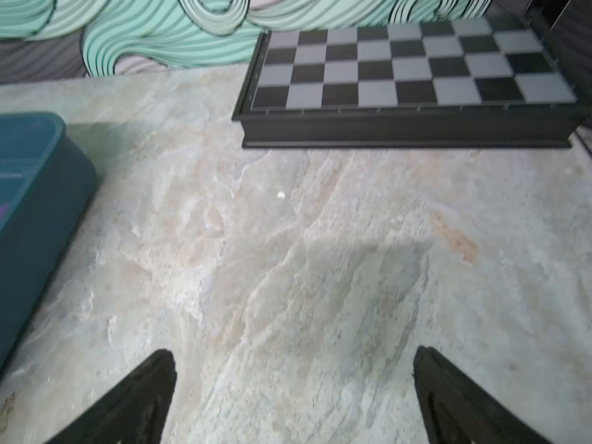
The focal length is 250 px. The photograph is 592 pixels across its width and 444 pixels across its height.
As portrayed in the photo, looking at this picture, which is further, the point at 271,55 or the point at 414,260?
the point at 271,55

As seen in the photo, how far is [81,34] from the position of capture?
0.394 metres

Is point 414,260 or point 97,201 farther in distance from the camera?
point 97,201

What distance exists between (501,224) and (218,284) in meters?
0.261

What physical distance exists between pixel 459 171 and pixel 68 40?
0.613 meters

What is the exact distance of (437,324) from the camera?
0.643 ft

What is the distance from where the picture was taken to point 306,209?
0.253m

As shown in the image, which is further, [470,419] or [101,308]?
[101,308]

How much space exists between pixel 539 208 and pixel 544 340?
113 mm

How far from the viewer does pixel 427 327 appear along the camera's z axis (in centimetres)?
19.5

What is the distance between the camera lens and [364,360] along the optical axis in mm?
187

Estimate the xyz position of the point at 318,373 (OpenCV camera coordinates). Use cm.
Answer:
(1.7, 10.5, 18.5)

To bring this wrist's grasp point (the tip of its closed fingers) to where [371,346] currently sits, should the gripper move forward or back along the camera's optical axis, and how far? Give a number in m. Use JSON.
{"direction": "forward", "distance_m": 0.095}

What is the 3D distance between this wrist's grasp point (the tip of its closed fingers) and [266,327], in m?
0.113

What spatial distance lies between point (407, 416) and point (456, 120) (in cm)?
25.7

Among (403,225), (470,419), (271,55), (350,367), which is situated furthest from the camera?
(271,55)

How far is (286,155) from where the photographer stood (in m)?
0.292

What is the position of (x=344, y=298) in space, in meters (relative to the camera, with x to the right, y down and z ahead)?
(0.040, 0.059, 0.209)

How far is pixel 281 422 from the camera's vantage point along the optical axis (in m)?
0.173

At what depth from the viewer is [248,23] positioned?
39.2 centimetres

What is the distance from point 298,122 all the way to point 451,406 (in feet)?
0.861

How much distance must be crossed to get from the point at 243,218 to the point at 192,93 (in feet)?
0.772

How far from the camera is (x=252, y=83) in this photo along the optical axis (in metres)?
0.304

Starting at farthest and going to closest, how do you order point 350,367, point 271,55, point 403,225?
point 271,55
point 403,225
point 350,367

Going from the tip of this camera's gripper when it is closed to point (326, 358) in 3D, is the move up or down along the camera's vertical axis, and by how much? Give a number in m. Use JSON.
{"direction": "down", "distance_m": 0.046}

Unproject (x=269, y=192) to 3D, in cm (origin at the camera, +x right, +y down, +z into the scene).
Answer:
(-2.8, -2.9, 26.6)

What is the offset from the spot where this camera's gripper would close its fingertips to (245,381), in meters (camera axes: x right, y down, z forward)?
(-0.035, 0.062, 0.091)
